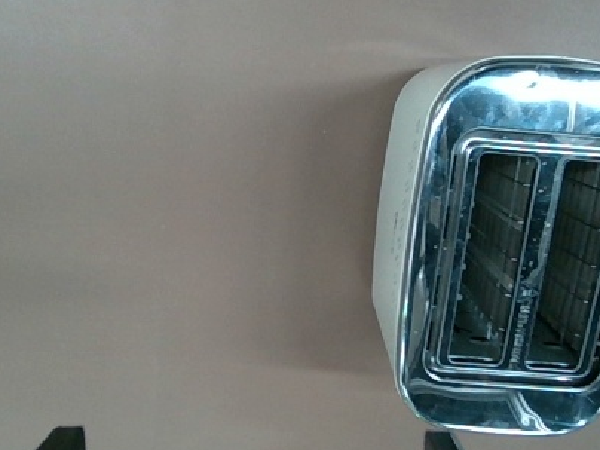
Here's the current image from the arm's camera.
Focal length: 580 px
What's the distance to the spot at column 115, row 308 from the camera position, in inches? Reply in plain English.
=> Depth: 22.2 in.
Depth of the spot at column 369, row 413 from the viewer, in inches? Reply in plain English.
=> It's roughly 23.3 in from the lens.
need distance the spot at column 36, row 416 to the spot at column 134, row 57
Give it in inches. Reply in plain English.
=> It comes to 15.1 in.
Tell me which of the spot at column 490, row 355 and the spot at column 134, row 57 sits nearer to the lens. Reply in plain English.
=> The closer one is the spot at column 490, row 355.
